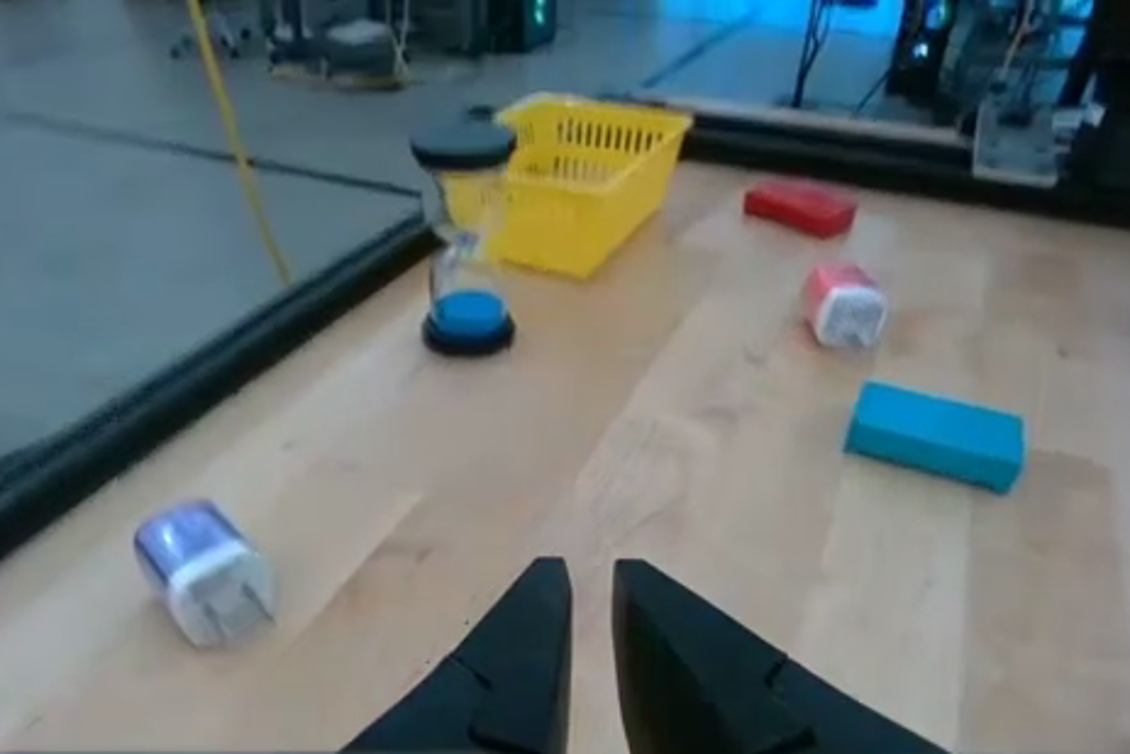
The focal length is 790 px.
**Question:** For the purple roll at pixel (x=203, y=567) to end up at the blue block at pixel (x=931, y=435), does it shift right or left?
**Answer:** right

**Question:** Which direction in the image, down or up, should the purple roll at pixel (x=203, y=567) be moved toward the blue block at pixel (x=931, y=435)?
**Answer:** up

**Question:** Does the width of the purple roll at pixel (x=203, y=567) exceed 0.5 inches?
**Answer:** yes

